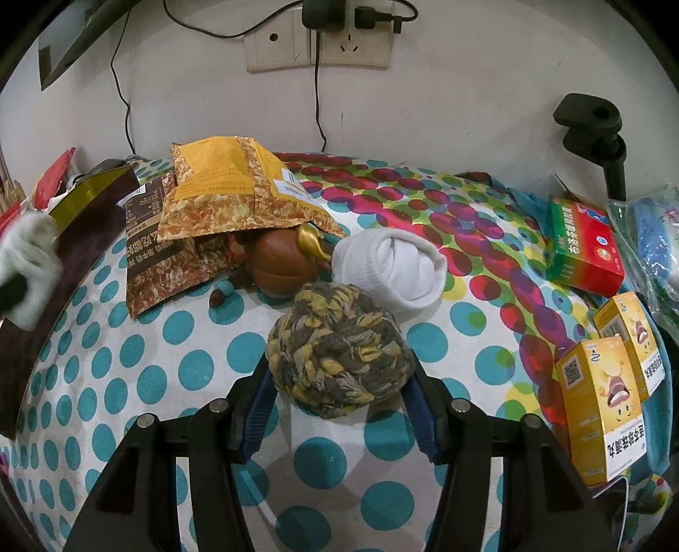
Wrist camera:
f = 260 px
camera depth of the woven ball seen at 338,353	3.2 in
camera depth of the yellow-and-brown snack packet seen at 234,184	4.9 in
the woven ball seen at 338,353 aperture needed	1.9 in
